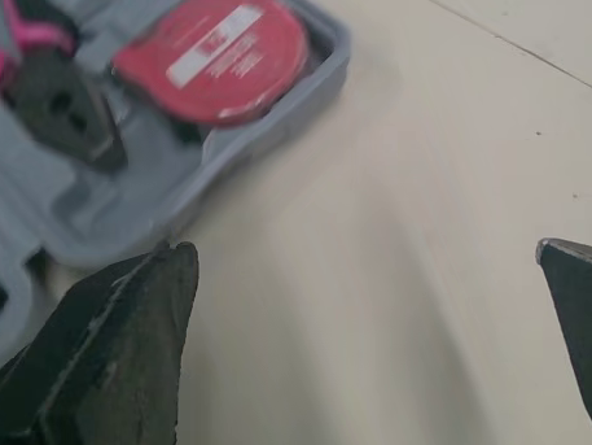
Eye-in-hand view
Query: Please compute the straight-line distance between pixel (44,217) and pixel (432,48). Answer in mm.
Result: Estimated: 152 millimetres.
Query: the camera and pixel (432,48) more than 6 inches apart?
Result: yes
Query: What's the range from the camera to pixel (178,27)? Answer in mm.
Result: Roughly 186 millimetres.
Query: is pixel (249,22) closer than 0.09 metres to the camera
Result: no
